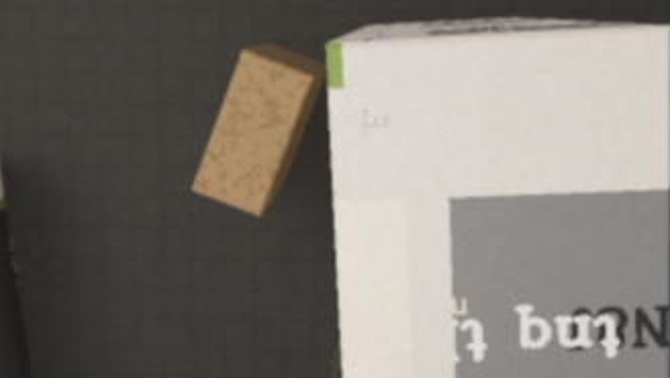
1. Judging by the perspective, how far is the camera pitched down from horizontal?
80°
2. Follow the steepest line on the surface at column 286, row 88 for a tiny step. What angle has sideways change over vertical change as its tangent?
90°
